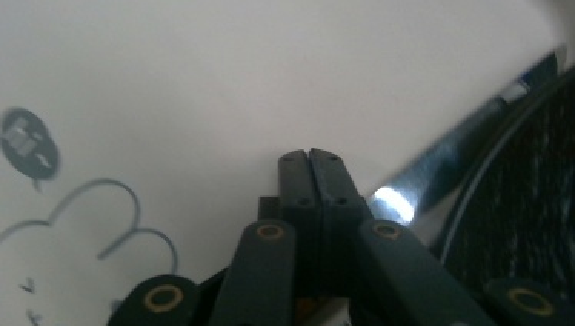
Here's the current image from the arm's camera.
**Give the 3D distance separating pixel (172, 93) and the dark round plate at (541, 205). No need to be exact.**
~12 cm.

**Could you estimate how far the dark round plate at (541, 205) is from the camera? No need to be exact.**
~10 cm.

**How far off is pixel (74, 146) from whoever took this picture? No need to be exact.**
~12 cm.

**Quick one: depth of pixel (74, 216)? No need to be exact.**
~12 cm.

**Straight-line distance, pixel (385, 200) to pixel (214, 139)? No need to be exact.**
~6 cm.

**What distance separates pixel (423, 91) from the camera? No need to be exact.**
~12 cm.

